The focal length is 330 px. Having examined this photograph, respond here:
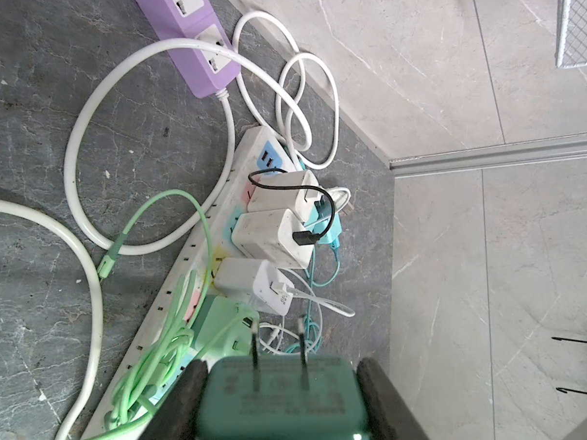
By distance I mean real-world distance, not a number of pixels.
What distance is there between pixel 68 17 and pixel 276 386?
0.902 ft

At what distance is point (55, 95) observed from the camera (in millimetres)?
216

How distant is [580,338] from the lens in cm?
59.7

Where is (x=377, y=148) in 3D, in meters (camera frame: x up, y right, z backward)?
(0.157, 0.192, -0.745)

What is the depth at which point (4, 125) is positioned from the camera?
0.637 feet

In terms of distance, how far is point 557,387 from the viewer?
23.79 inches

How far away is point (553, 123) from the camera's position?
59.7 centimetres

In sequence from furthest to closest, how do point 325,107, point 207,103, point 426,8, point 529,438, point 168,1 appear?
1. point 529,438
2. point 325,107
3. point 426,8
4. point 207,103
5. point 168,1

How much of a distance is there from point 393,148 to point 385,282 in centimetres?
28.2

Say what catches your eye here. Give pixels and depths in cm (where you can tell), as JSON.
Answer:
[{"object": "green plug", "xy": [280, 423], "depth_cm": 7.4}, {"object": "pale green adapter", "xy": [223, 323], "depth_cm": 25.2}, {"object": "green cable", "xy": [147, 364]}, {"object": "white power strip", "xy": [172, 283], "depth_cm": 27.5}]

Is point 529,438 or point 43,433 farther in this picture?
point 529,438

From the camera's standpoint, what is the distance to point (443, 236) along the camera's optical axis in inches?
29.58

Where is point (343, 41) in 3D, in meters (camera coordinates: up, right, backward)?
(0.235, 0.070, -0.443)

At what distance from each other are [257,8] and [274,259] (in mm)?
297

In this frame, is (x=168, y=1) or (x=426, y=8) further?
(x=426, y=8)

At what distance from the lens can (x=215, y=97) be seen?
0.33 metres

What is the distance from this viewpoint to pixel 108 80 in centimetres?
22.8

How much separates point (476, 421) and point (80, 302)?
728 mm
